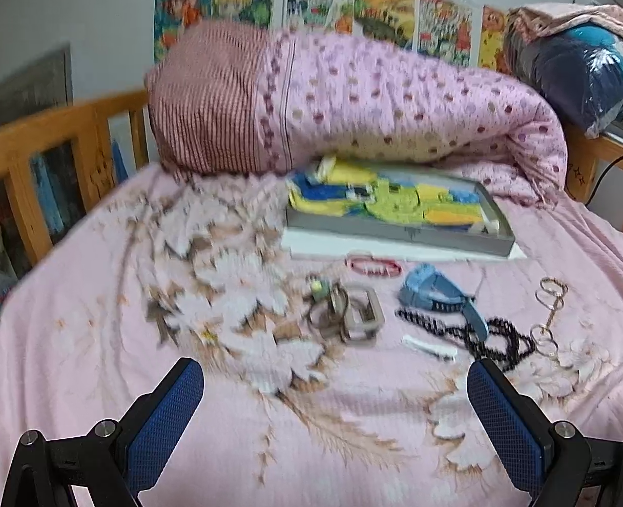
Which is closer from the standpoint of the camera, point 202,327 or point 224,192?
point 202,327

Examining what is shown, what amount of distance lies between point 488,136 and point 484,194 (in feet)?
0.425

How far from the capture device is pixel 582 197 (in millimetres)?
551

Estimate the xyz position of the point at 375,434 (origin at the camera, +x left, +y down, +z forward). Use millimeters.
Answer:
(-45, 131, 198)

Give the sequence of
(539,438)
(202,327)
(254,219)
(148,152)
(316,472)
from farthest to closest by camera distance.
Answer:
(148,152) > (254,219) > (202,327) > (316,472) > (539,438)

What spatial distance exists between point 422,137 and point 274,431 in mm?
543

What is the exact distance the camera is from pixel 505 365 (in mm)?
246

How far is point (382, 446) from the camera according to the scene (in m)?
0.190

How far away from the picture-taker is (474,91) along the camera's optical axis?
1.640 ft

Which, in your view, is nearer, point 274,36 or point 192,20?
point 274,36

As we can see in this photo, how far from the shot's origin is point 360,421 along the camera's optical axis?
0.207 meters

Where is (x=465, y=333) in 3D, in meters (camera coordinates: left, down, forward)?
(-0.157, 0.081, 0.286)

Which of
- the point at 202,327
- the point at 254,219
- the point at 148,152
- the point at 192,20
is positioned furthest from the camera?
the point at 192,20

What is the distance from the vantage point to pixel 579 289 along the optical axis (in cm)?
32.4

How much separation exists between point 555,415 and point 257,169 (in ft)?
2.068

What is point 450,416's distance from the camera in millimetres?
204

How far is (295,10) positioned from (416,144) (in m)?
0.897

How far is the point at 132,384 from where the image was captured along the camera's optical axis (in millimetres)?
221

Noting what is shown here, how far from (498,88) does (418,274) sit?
0.482 meters

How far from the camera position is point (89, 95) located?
1026 millimetres

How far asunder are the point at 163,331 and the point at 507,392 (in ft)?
0.945

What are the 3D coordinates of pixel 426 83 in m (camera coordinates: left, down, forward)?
(-0.224, -0.348, 0.540)

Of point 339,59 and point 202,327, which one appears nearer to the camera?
point 202,327
